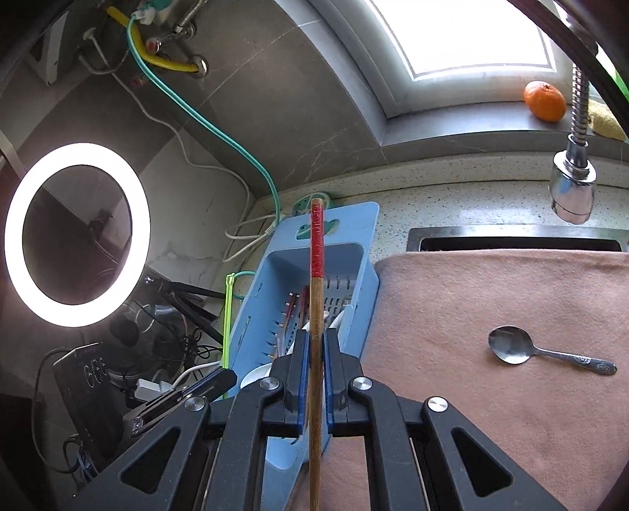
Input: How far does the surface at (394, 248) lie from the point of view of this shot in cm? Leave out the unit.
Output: 34.8
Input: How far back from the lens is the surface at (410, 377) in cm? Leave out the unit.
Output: 21.0
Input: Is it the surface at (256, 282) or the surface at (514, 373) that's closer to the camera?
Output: surface at (514, 373)
